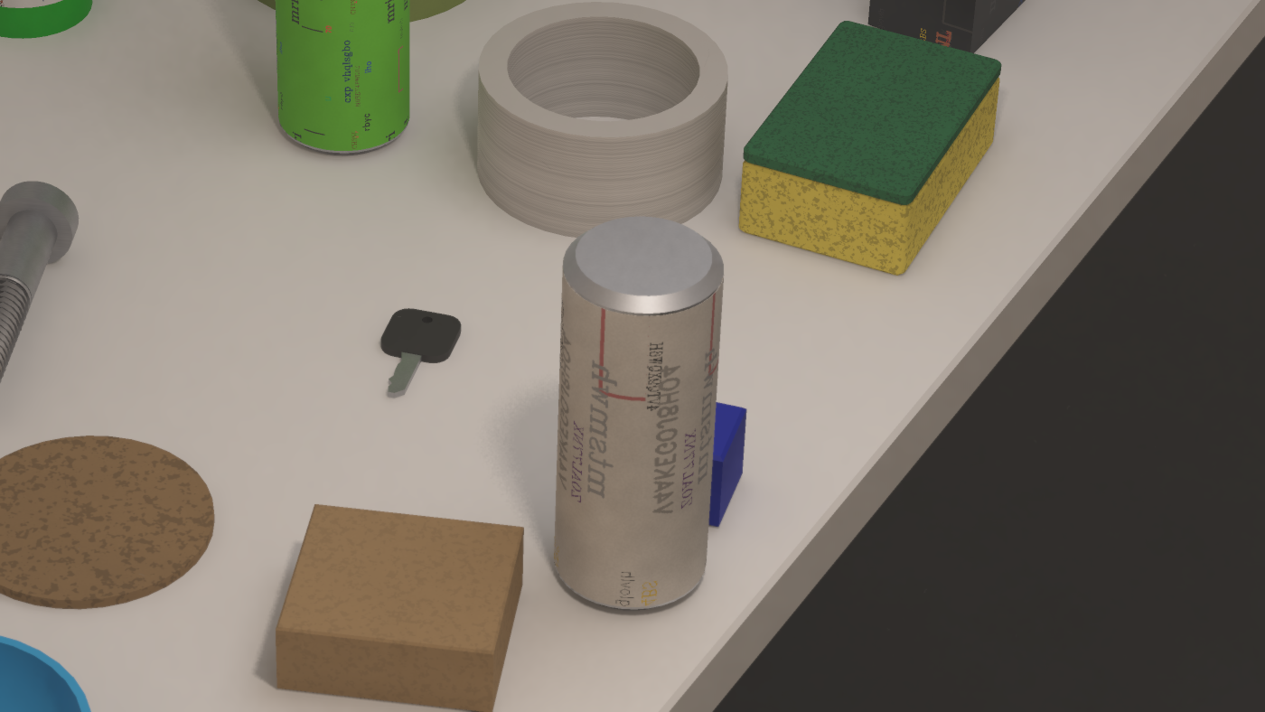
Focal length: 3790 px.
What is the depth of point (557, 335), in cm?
142.9
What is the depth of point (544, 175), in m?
1.468
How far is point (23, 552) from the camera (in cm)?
131.1
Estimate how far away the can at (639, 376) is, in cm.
134.0
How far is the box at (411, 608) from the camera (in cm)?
126.9
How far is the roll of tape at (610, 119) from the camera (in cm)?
147.3
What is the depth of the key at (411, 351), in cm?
154.2
